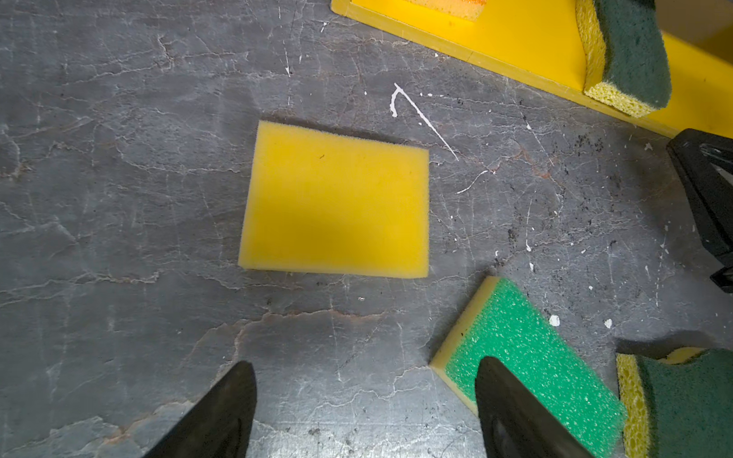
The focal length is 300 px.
At what distance from the camera does pixel x=572, y=415 appear? A rough figure will do. Tell me briefly.
19 cm.
Is the gap between the camera and pixel x=529, y=87 smaller than 57 cm? (yes/no)
yes
For this image, is the grey stone floor at x=75, y=186 less than 10 cm away from the camera? (yes/no)
no
For the flat yellow foam sponge at x=333, y=199 and the bright green rectangular sponge at x=531, y=354, whose distance to the camera is larger? Tell me briefly.
The bright green rectangular sponge lies farther out.
